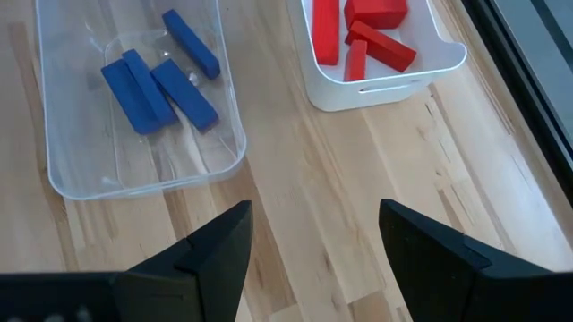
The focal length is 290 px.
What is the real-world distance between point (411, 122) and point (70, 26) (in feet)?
1.26

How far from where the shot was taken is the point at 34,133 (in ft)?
0.93

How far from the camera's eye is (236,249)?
8.5 cm

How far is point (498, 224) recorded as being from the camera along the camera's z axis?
310mm

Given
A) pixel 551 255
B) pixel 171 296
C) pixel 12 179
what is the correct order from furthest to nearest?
pixel 551 255, pixel 12 179, pixel 171 296

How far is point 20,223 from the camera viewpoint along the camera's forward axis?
0.26 m

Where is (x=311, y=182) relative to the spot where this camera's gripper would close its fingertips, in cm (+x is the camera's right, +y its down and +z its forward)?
(0.9, 0.3, 19.0)

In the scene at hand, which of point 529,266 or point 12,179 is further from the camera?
point 12,179

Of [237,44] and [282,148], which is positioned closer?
[282,148]

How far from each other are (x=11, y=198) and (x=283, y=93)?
278mm

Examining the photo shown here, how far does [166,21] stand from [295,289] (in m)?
0.30

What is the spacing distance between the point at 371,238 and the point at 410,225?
22.4 centimetres

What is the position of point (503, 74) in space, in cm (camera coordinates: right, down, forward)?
(25.4, -10.5, 34.7)

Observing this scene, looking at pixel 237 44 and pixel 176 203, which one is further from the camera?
pixel 237 44

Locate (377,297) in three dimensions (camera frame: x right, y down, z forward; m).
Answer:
(0.083, 0.132, 0.282)

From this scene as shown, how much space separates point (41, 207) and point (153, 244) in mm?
110

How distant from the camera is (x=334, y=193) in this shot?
0.30 metres

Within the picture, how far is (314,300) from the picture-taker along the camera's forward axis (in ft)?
0.90

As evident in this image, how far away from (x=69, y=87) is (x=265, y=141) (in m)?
0.21

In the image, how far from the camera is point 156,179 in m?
0.28

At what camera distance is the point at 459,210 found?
309 mm

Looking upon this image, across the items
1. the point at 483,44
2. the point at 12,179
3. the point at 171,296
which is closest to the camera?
the point at 171,296

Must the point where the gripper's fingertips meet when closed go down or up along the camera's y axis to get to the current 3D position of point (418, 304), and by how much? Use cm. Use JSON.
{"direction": "down", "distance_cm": 2.1}

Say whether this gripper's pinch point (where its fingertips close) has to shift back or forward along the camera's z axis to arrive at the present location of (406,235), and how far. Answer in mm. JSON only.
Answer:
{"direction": "back", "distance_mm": 24}

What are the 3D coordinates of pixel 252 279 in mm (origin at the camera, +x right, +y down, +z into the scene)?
(-37, 111, 274)

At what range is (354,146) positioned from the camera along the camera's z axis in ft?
1.02

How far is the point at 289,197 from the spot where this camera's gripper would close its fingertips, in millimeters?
186
